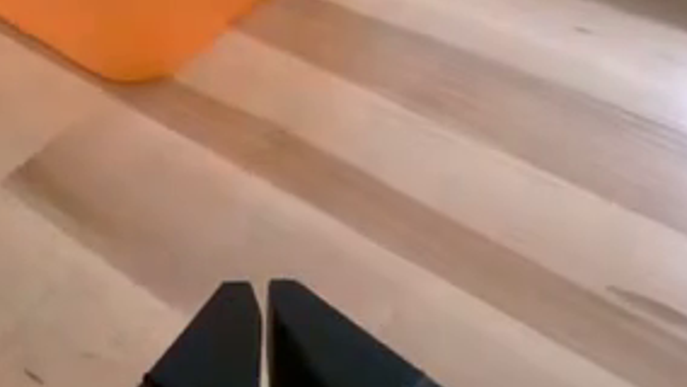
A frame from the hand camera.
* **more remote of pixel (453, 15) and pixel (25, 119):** Pixel (453, 15).
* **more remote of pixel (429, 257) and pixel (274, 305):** Pixel (429, 257).
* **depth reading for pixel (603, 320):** 0.191m.
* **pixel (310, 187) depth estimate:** 0.212m.
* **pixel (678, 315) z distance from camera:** 0.193m.
